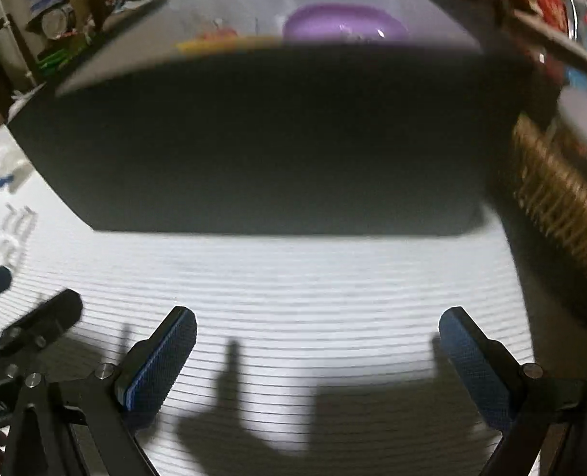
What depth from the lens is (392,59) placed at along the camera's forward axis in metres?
0.07

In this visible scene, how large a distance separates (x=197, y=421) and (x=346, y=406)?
0.08 meters

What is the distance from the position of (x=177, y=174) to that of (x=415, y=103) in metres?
0.11

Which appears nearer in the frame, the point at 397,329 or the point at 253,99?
the point at 253,99

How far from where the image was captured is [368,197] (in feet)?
0.45

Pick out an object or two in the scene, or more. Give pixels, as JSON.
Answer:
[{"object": "wicker basket", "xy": [580, 219]}, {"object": "purple dish", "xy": [346, 24]}]

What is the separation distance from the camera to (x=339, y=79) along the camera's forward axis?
0.08 meters

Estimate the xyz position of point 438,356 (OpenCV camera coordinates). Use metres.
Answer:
(0.075, 0.064, 0.134)

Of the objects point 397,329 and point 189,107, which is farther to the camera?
point 397,329

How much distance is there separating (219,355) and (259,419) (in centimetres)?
4.1

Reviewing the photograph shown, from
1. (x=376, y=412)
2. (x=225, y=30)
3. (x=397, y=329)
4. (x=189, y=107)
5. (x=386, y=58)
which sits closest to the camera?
(x=386, y=58)

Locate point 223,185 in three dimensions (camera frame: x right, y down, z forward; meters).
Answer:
(-0.034, -0.025, 0.139)

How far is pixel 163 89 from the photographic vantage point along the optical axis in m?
0.09

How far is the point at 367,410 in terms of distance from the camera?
0.416ft

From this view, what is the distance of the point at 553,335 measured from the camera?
0.12m

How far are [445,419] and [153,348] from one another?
0.14 metres

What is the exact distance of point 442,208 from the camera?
140mm

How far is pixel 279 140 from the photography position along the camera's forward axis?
0.11 m
